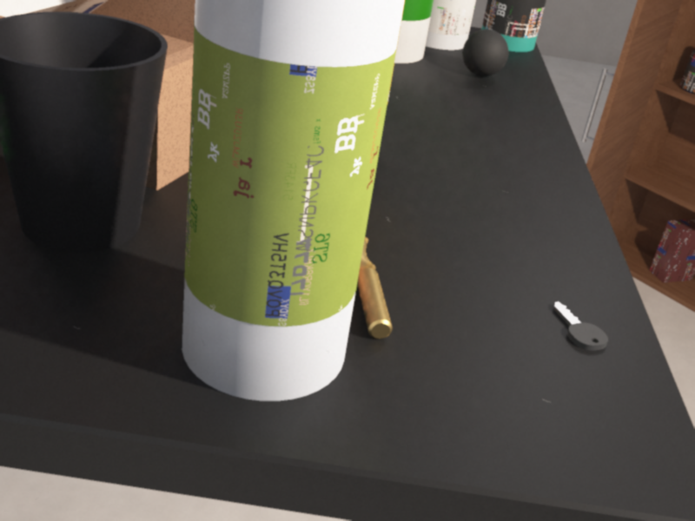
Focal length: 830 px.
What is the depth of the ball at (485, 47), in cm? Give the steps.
Real span ≈ 4.1 cm
Edge pixels: (485, 29), (485, 75)
Span in the image = 75 − 29 = 46 px
Depth = focal length × real span / span in the image = 830 × 4.1 / 46 = 74.0 cm
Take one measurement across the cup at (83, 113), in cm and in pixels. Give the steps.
Real span ≈ 12.8 cm
Edge pixels: (83, 13), (83, 252)
Span in the image = 252 − 13 = 239 px
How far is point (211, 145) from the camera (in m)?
0.307
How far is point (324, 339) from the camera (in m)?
0.353
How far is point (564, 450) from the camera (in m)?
0.357
